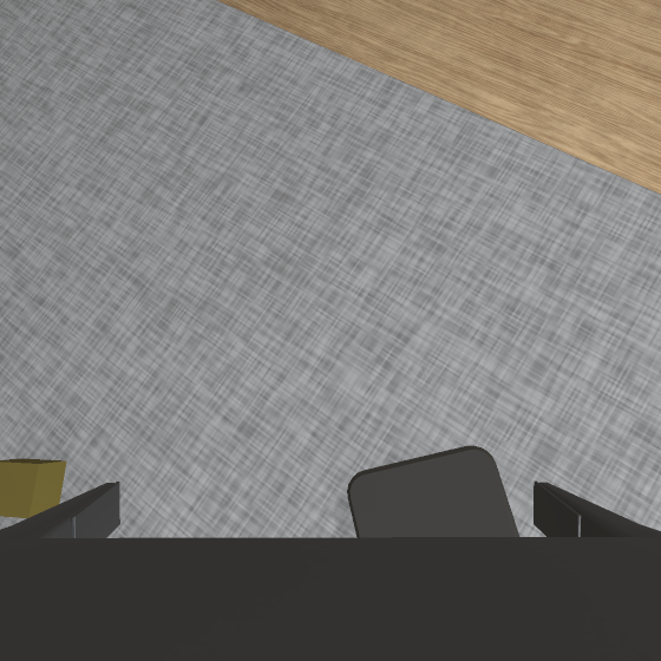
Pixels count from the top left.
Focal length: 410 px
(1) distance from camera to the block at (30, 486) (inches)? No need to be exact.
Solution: That's 8 inches.
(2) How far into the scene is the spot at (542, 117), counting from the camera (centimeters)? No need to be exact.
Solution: 121 centimeters or so.
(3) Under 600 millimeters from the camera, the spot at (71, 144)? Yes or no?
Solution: Yes.
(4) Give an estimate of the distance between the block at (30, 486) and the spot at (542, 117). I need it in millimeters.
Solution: Around 1451 millimeters.
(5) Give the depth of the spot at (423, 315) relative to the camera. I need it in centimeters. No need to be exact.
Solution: The camera is 21 centimeters from the spot at (423, 315).
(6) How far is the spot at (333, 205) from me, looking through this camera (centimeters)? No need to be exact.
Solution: Roughly 23 centimeters.
